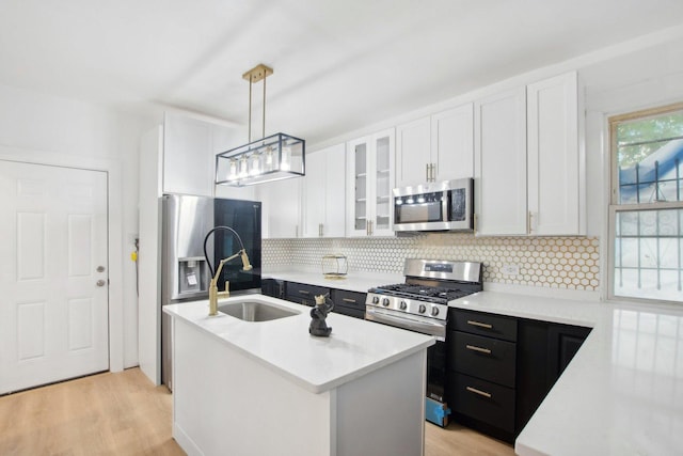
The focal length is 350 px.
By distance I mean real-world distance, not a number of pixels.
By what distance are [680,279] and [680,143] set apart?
0.85 meters

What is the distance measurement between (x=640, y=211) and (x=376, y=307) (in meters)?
1.94

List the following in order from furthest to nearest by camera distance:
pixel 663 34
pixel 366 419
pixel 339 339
pixel 663 34 > pixel 339 339 > pixel 366 419

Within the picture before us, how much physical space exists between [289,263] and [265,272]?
16.8 inches

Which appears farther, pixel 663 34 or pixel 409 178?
pixel 409 178

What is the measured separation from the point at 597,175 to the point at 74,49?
361cm

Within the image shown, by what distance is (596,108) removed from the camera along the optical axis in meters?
2.40

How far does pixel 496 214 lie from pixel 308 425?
1974mm

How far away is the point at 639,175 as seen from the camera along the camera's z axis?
2.31 metres

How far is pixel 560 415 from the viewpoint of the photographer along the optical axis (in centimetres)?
83

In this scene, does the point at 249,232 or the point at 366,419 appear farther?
the point at 249,232

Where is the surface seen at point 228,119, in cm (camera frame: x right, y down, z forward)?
(-118, -114, 363)

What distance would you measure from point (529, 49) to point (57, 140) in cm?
391

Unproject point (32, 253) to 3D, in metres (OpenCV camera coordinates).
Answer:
(-2.71, 0.22, 3.04)

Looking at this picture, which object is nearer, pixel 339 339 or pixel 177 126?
pixel 339 339

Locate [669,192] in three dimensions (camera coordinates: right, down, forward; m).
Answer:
(2.09, -0.22, 2.21)

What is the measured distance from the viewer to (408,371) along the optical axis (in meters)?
1.52

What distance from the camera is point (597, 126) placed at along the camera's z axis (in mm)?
2398

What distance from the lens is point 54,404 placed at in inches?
109

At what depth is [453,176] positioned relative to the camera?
109 inches

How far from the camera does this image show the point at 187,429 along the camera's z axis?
2135mm

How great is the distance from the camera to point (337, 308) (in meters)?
3.30

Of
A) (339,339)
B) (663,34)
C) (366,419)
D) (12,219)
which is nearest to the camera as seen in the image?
(366,419)
